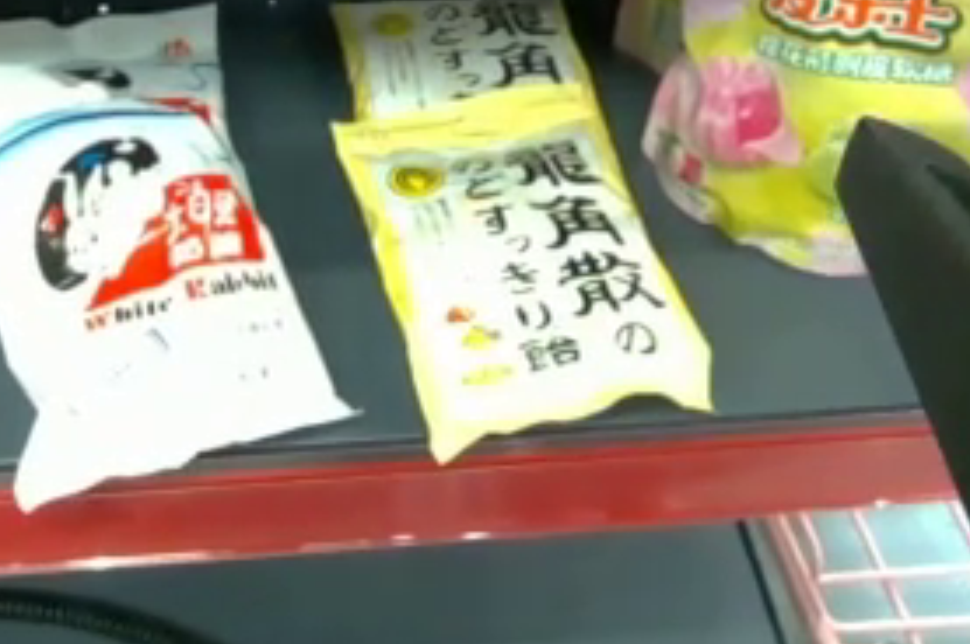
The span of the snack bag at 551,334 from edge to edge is 0.12 m.
